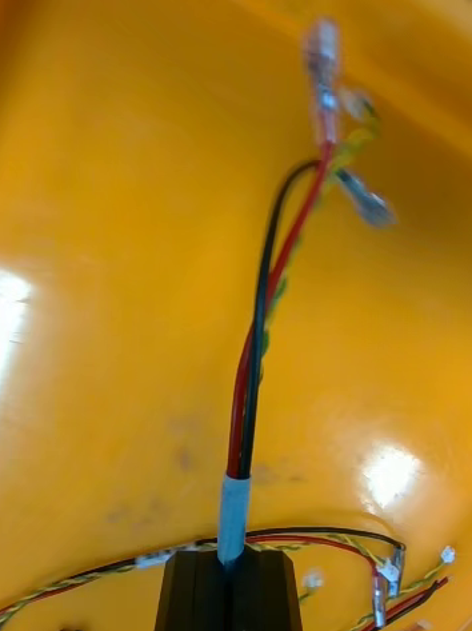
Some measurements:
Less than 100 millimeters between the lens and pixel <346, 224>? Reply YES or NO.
NO.
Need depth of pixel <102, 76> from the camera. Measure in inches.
That's 5.8 inches.
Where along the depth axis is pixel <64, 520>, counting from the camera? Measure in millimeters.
Depth: 200 millimeters.
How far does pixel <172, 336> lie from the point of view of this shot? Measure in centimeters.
It's about 17.6 centimeters away.
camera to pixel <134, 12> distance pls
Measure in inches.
Approximately 5.5 inches.
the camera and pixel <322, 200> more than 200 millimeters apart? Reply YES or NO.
NO.
